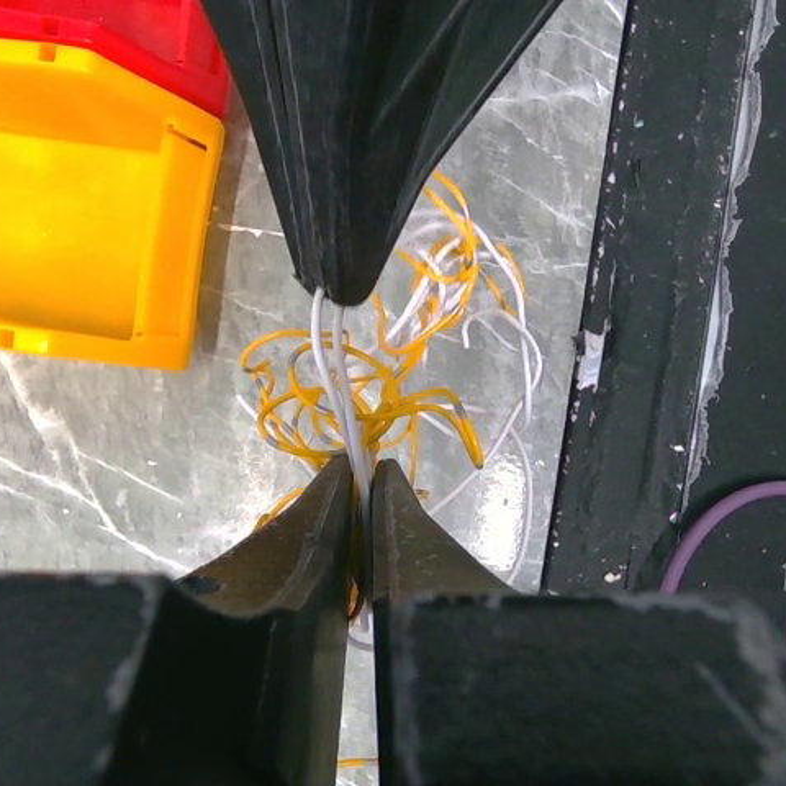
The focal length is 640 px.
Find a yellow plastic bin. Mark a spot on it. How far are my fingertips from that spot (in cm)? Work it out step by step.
Where the fingertips would meet: at (367, 473), depth ~ 14.9 cm
Yellow plastic bin: at (43, 180), depth ~ 32.4 cm
Forward = object depth - fingertip depth = 32.4 - 14.9 = 17.5 cm
Right of the fingertips ~ -17.2 cm
Down from the fingertips ~ -12.8 cm
Total distance = sqrt(forward**2 + right**2 + down**2) = sqrt(17.5**2 + (-17.2)**2 + (-12.8)**2) = 27.7 cm
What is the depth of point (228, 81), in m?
0.303
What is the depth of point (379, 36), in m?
0.095
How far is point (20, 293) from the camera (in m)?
0.322
